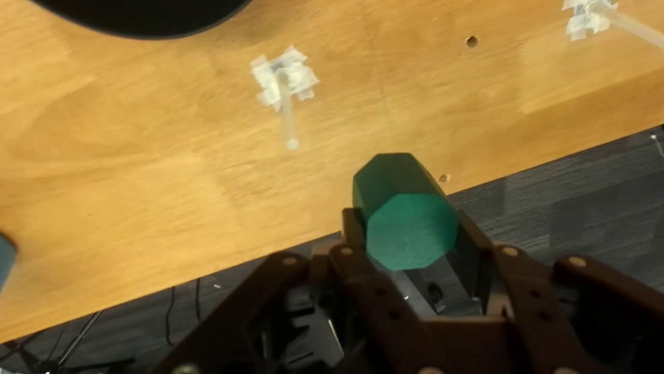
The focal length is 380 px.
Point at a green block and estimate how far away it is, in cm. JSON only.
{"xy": [409, 214], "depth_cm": 14.5}
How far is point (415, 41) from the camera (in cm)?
30.0
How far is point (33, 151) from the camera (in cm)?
30.4
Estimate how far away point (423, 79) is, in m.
0.320
